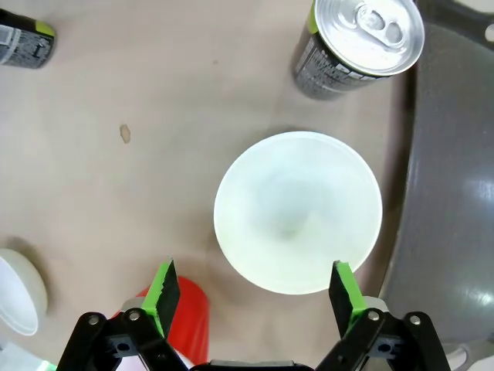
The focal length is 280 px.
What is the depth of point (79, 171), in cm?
23.8
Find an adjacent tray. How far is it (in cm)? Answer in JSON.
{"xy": [456, 170], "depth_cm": 20.7}
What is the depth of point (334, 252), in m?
0.187
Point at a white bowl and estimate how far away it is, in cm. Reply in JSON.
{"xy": [298, 209], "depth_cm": 22.9}
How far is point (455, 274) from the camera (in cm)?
22.8
